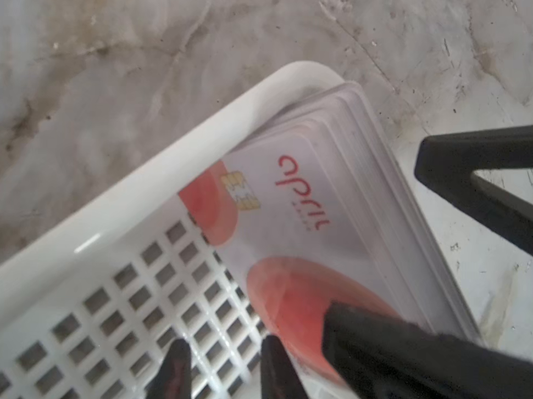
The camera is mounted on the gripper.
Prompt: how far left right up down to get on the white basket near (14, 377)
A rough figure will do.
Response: Left by 2 inches, then down by 0 inches

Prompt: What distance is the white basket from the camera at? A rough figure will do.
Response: 4 inches

